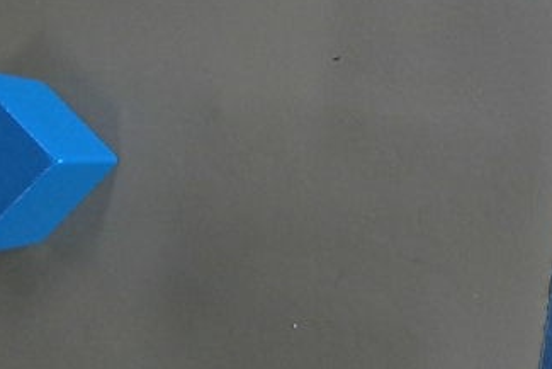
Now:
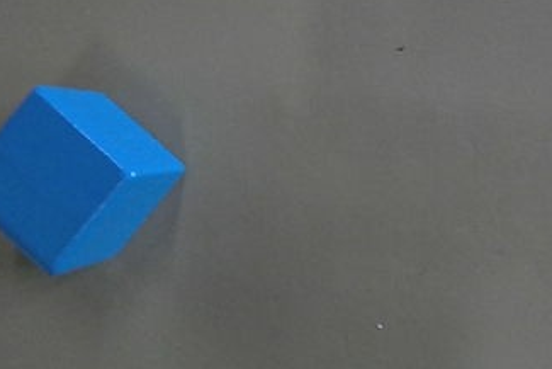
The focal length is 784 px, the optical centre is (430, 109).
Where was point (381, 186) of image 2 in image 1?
[307, 189]
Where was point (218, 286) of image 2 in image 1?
[142, 277]
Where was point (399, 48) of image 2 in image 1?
[335, 57]
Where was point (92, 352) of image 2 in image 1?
[14, 334]
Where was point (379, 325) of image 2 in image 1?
[296, 324]
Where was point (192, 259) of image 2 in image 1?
[119, 248]
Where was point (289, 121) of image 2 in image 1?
[223, 121]
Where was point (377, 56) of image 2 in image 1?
[313, 64]
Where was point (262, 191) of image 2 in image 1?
[192, 187]
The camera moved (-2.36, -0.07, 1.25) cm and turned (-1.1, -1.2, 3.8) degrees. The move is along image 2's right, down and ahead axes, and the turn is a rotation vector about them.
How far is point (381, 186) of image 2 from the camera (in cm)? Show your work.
In image 1: (307, 189)
Lens distortion: small
Corrected for the turn = (307, 189) rotated by (1.1, 1.2, -3.8) degrees = (329, 181)
Disparity in x = 329 - 381 = -52 px
Pixels from centre = 329 - 430 = -101 px
Depth = (focal length * move right - pixels from centre * move ahead) / disparity = (784 * (-2.36) - (-101) * 1.25) / (-52) = (-1850.24 - (-126.25)) / (-52) = -1723.99 / (-52) = 33.2 cm
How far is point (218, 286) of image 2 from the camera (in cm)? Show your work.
In image 1: (142, 277)
Lens distortion: small
Corrected for the turn = (142, 277) rotated by (1.1, 1.2, -3.8) degrees = (173, 278)
Disparity in x = 173 - 218 = -45 px
Pixels from centre = 173 - 430 = -257 px
Depth = (focal length * move right - pixels from centre * move ahead) / disparity = (784 * (-2.36) - (-257) * 1.25) / (-45) = (-1850.24 - (-321.25)) / (-45) = -1528.99 / (-45) = 34.0 cm
